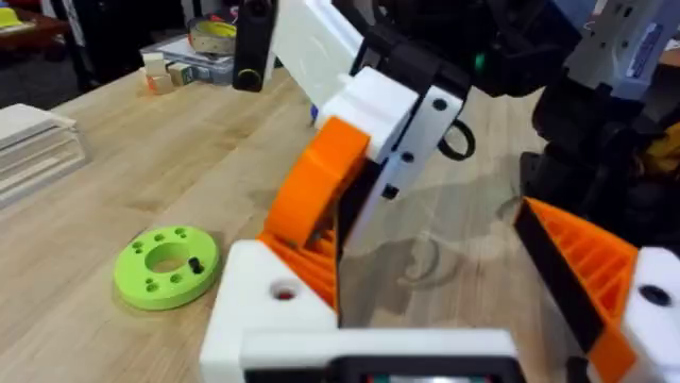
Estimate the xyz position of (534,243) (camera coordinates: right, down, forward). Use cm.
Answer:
(8.0, 1.9, 15.6)

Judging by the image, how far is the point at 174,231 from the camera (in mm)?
374

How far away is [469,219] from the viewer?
443mm

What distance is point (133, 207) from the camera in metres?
0.43

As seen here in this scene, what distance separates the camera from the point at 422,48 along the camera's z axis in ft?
0.67

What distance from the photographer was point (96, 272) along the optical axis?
35.4 cm

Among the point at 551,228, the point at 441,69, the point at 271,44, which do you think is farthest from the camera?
the point at 271,44

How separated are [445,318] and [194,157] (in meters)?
0.37

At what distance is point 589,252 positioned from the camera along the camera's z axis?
136mm

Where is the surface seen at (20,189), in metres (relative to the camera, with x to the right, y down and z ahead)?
(-0.350, -0.006, 0.427)

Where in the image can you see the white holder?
(266, 309)

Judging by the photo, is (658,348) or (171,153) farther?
(171,153)

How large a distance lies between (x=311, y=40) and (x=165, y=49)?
598 millimetres

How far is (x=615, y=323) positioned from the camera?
0.366 ft

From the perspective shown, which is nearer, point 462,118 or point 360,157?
point 360,157

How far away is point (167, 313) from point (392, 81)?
26.6 centimetres

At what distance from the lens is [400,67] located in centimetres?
19.9

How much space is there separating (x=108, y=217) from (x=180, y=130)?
0.20 metres
